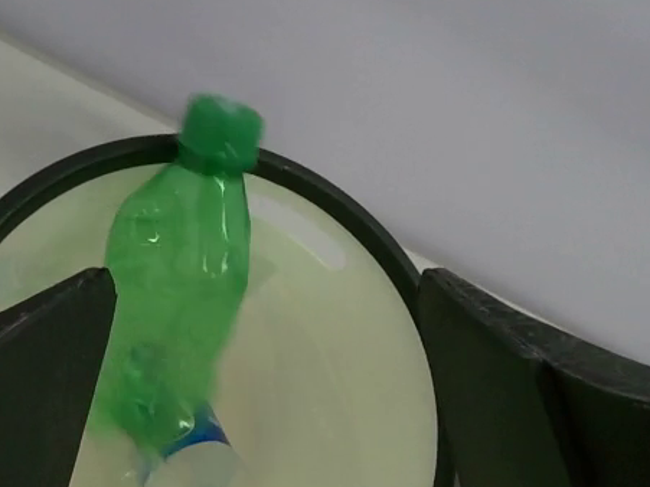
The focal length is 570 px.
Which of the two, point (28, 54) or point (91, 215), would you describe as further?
point (28, 54)

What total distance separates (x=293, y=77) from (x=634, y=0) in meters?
0.243

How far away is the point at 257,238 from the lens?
0.839ft

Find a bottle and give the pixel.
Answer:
[179,297]

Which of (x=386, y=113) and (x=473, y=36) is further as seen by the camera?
(x=386, y=113)

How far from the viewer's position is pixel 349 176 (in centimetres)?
53.6

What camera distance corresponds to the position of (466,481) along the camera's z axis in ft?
0.388

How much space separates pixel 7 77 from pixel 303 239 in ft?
1.235

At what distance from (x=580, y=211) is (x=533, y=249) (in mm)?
66

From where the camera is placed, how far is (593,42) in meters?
0.385

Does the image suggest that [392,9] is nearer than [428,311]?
No

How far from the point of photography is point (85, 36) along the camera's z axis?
46.9 centimetres

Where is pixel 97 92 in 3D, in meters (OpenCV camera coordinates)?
(-0.213, -0.141, 0.508)

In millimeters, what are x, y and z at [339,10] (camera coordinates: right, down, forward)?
(10, -169, 404)

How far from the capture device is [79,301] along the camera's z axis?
0.407 ft

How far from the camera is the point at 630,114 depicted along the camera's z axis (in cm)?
42.3

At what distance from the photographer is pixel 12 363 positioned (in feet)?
0.307

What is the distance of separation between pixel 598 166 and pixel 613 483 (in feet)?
1.476
